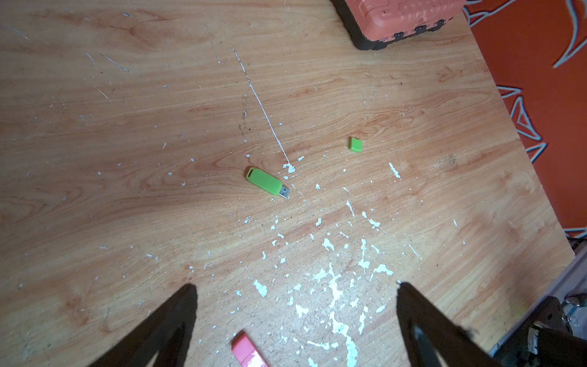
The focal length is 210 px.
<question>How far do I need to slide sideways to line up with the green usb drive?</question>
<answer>4.8 centimeters to the left</answer>
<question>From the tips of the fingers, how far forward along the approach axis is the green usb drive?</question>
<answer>16.1 centimeters</answer>
